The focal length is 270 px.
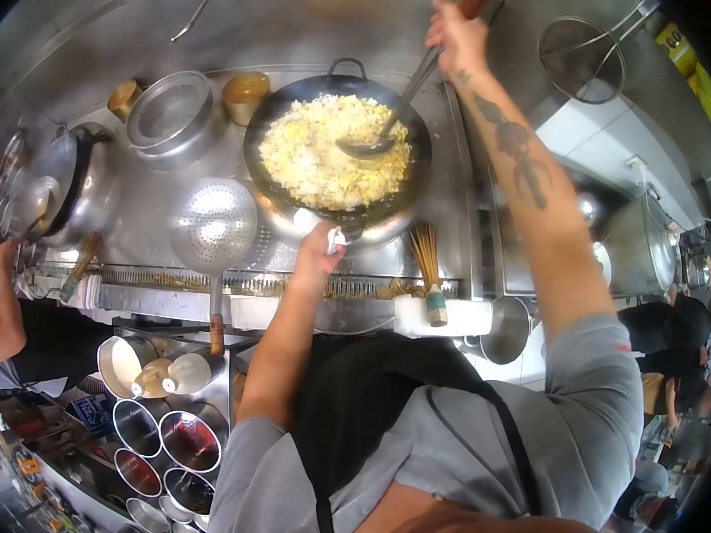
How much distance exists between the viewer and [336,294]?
753mm

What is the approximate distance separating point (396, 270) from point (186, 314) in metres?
0.61

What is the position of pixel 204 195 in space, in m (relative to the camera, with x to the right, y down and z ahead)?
(-0.418, -0.201, 0.662)

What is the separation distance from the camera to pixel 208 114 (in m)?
0.67

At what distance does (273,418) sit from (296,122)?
626mm

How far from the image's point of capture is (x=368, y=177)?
64.6 cm

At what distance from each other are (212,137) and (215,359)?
2.257ft

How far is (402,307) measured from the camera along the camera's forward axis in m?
0.68

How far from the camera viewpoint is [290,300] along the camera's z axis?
432mm

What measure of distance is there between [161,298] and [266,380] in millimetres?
492

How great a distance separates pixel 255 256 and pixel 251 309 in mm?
148

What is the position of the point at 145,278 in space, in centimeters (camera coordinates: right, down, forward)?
(-66.4, 3.6, 67.6)

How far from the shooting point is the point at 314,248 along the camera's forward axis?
472 mm

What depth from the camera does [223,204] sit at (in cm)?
68.4

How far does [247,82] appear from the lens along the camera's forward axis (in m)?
0.69

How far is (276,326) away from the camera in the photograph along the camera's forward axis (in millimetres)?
412

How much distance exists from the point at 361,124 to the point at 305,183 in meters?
0.23

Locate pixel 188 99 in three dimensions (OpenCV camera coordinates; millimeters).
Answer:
(-507, -527, 612)
